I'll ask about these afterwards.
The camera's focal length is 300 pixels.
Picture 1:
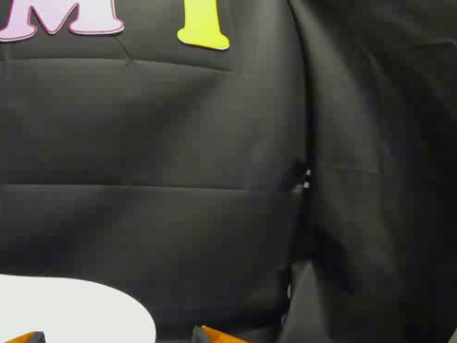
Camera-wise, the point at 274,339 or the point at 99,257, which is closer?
the point at 99,257
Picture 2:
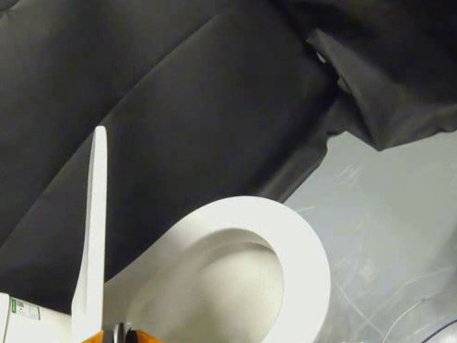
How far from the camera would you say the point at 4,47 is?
0.468 metres
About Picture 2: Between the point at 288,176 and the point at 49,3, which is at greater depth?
the point at 288,176
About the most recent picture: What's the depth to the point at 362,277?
0.619 metres
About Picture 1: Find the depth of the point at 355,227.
0.796 metres
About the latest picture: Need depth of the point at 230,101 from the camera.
0.785 metres
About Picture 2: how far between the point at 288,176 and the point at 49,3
0.837 metres
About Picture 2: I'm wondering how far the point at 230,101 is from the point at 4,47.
0.564 metres
